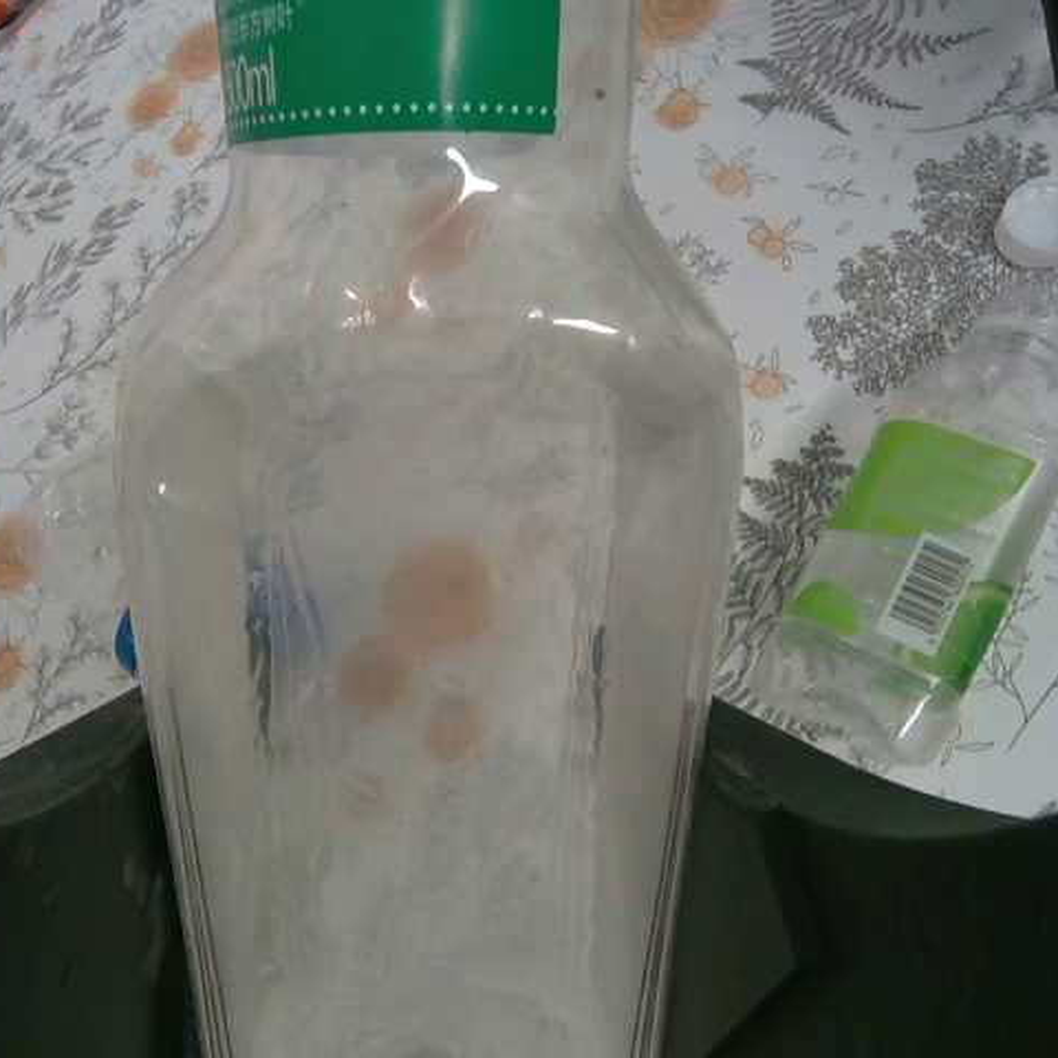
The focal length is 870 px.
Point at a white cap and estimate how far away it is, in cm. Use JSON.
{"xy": [1050, 219], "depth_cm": 31.7}
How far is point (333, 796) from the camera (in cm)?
8.0
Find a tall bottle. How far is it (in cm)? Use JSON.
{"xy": [893, 618], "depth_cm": 25.3}
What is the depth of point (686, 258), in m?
0.362
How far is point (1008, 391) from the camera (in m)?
0.264
